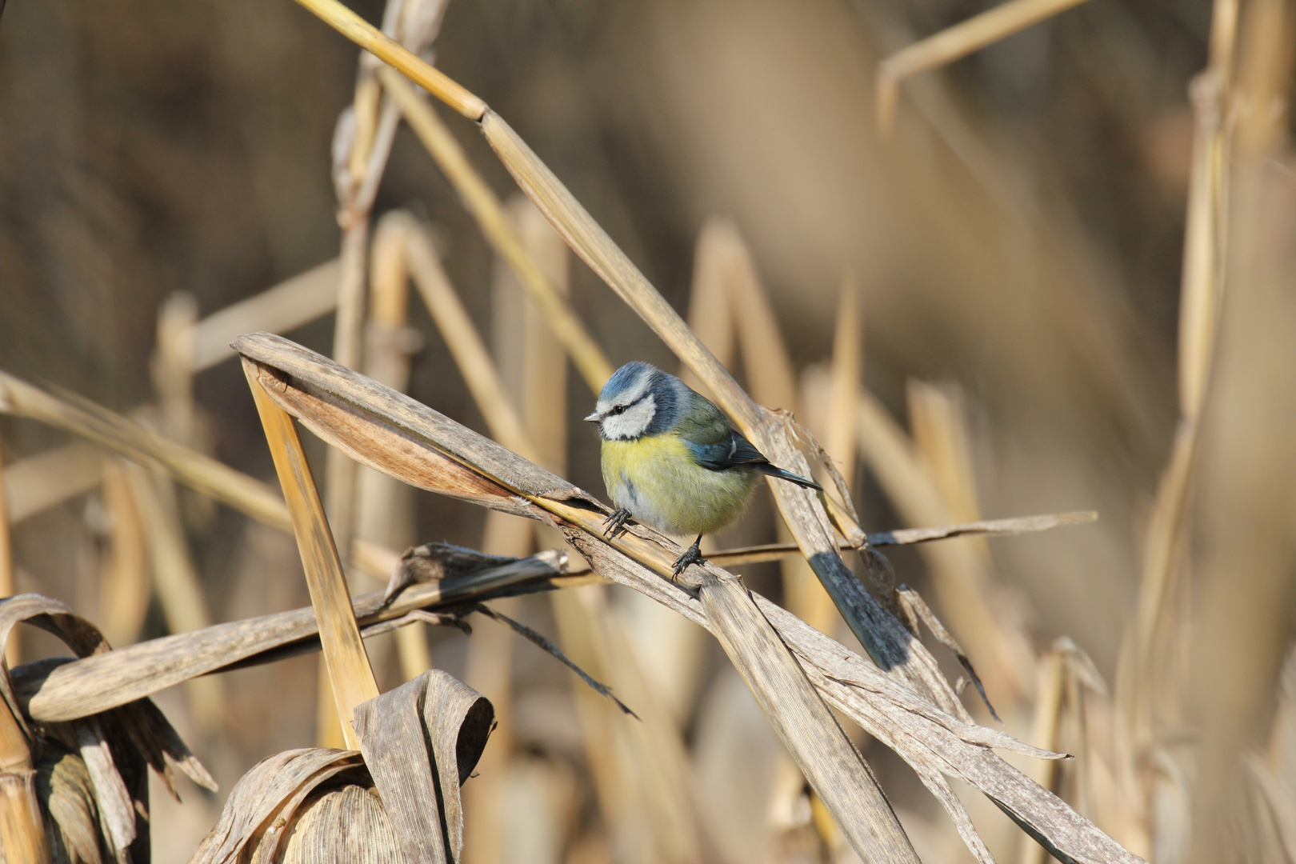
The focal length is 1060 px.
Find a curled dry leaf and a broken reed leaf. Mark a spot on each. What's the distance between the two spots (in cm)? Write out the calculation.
Curled dry leaf: pixel (249, 640), depth ≈ 35.6 cm
Broken reed leaf: pixel (735, 407), depth ≈ 38.7 cm
Offset across the image ≈ 18.3 cm
Depth offset = 38.7 − 35.6 = 3.1 cm
Total distance = √(offset across the image² + depth offset²) = √(18.3² + 3.1²) = 18.6 cm
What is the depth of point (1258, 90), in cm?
32.9
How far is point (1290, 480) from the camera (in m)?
0.240
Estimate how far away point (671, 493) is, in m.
0.564
